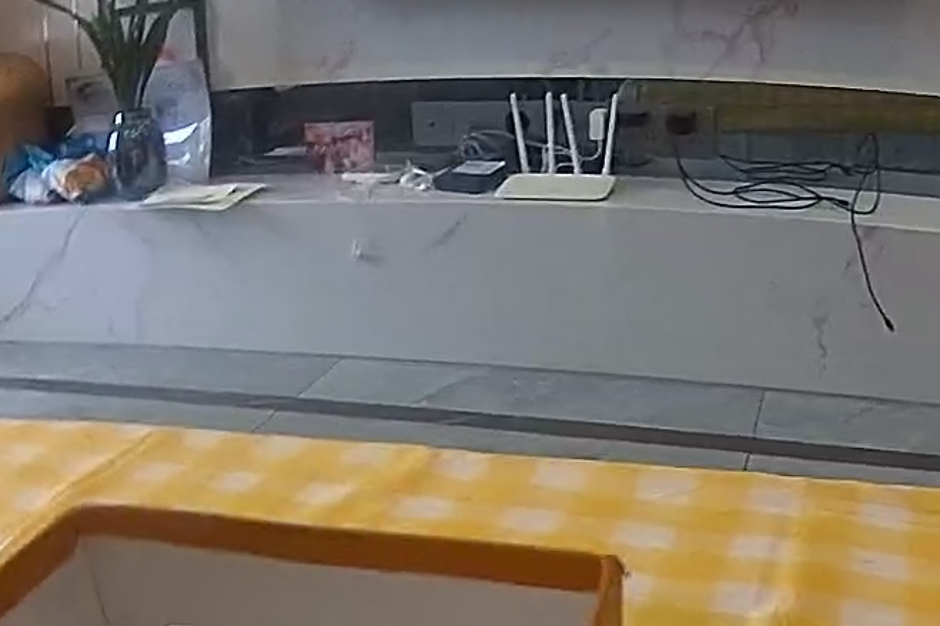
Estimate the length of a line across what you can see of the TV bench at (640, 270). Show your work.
Actual size ≈ 31.9 cm
Opposite edges: (632, 377), (647, 186)
Size in pixels = √((647 − 632)² + (377 − 186)²) = 192 px
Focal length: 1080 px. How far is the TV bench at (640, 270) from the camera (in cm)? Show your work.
Distance = focal length × actual size ÷ size in pixels = 1080 × 31.9 ÷ 192 = 179.4 cm
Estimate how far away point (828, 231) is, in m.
1.615
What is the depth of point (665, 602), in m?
0.532
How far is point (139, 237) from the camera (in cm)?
193.3
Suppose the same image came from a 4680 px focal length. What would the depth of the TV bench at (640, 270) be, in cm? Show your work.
Distance = focal length × actual size ÷ size in pixels = 4680 × 31.9 ÷ 192 = 777.6 cm
